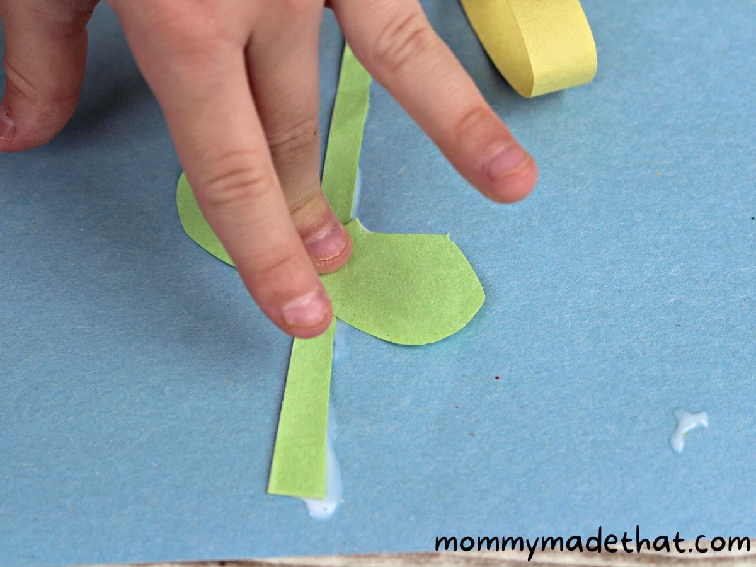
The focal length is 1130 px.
Estimate the real-world distance between pixel (728, 36) and the green paper strip at (303, 421). Give it in m.
0.154

Say the depth of the green paper strip at (303, 421). Give it in m.
0.231

From the camera, how far is pixel (51, 3), in m?
0.254

